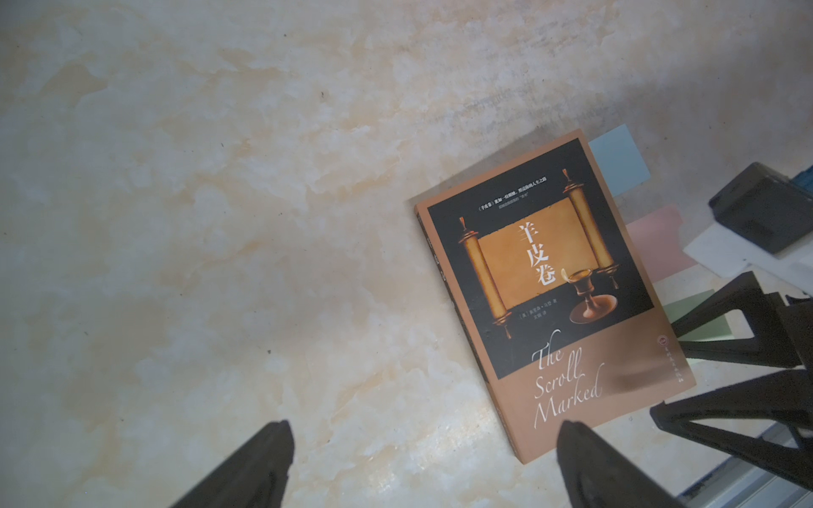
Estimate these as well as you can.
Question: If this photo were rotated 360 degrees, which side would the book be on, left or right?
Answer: right

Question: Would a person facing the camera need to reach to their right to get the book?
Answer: no

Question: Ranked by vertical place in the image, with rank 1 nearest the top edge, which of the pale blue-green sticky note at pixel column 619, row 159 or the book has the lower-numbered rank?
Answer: the pale blue-green sticky note

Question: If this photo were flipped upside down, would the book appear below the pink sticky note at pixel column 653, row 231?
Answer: no

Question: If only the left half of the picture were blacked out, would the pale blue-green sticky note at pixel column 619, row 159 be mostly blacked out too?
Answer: no

